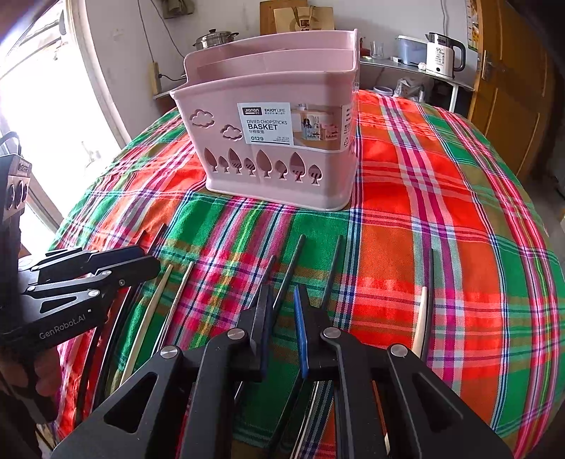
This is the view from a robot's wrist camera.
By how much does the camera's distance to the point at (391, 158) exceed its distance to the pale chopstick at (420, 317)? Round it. 0.10 meters.
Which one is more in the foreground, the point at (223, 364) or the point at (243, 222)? The point at (223, 364).
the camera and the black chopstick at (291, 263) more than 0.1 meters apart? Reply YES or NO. YES.
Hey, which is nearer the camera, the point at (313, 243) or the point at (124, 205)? The point at (313, 243).
